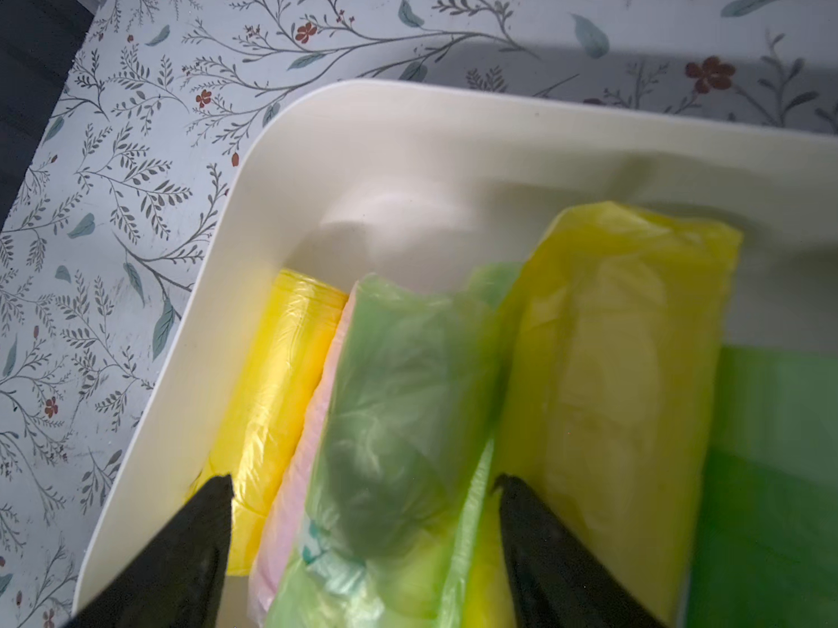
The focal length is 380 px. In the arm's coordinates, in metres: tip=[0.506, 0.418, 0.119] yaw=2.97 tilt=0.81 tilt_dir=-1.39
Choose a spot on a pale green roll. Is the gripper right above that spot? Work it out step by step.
Pale green roll: at (396, 419)
Where the gripper would land: (376, 496)
Gap right in the picture ≈ 0.006 m
Gap up in the picture ≈ 0.018 m
Picture right, in the arm's axes = (cos(yaw), sin(yaw)) = (cos(2.97), sin(2.97)) = (-0.985, 0.171)
Picture up, in the arm's axes = (-sin(yaw), cos(yaw)) = (-0.171, -0.985)
Move = gap right · picture right + gap up · picture up = 0.006 · (-0.985, 0.171) + 0.018 · (-0.171, -0.985) = (-0.009, -0.017) m
Target = tip + move = (0.506, 0.418) + (-0.009, -0.017) = (0.497, 0.401) m
Length of the move = √((-0.009)² + (-0.017)²) = 0.019 m
Lined up (within 0.02 m)? 0.019 < 0.02, so yes
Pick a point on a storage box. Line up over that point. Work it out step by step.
Storage box: at (373, 128)
Where the gripper would land: (376, 496)
Gap right in the picture ≈ -0.011 m
Gap up in the picture ≈ 0.128 m
Picture right, in the arm's axes = (cos(yaw), sin(yaw)) = (cos(2.97), sin(2.97)) = (-0.985, 0.171)
Picture up, in the arm's axes = (-sin(yaw), cos(yaw)) = (-0.171, -0.985)
Move = gap right · picture right + gap up · picture up = -0.011 · (-0.985, 0.171) + 0.128 · (-0.171, -0.985) = (-0.011, -0.128) m
Target = tip + move = (0.506, 0.418) + (-0.011, -0.128) = (0.495, 0.290) m
Length of the move = √((-0.011)² + (-0.128)²) = 0.128 m
Lined up already (within 0.02 m)? 0.128 ≥ 0.02, so no
